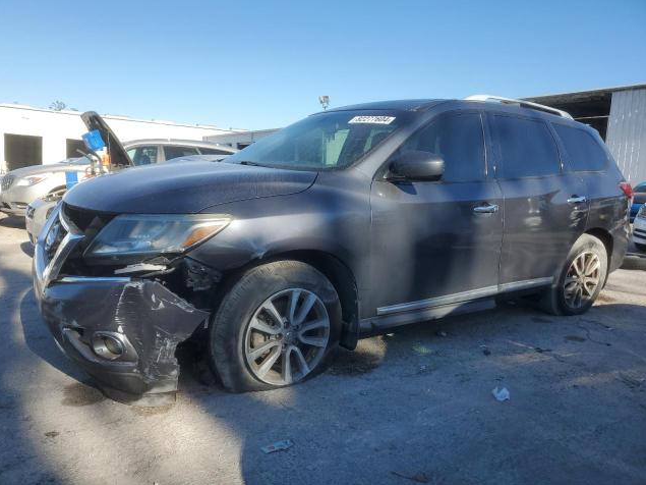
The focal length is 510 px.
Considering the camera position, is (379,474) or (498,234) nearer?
(379,474)

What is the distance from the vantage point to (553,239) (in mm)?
4182

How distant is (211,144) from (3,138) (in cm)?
2259

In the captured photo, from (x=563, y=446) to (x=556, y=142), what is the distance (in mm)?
2856

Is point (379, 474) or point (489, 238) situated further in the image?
point (489, 238)

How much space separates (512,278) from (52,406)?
127 inches

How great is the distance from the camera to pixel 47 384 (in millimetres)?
2950

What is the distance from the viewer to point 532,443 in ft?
8.28

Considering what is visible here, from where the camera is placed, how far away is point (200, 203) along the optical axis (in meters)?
2.59

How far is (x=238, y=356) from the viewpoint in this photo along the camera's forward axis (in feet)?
8.92

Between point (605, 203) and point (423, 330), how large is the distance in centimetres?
212

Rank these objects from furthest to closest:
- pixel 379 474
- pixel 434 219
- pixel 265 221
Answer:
pixel 434 219
pixel 265 221
pixel 379 474

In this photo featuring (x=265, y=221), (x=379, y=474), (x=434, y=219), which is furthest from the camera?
(x=434, y=219)

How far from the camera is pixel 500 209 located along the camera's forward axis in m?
3.72

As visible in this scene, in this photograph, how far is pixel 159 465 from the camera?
2243 mm

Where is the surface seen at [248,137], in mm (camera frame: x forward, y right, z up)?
(29167, -4236, 6004)

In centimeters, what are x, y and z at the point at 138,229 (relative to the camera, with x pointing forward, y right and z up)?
(250, -90, 6)

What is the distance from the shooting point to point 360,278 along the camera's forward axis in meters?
3.06

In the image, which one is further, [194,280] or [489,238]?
[489,238]

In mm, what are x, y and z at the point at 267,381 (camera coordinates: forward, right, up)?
(2859, -313, -776)

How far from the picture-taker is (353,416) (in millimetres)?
2709

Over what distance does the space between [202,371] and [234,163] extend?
58.9 inches

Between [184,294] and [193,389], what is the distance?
0.72m
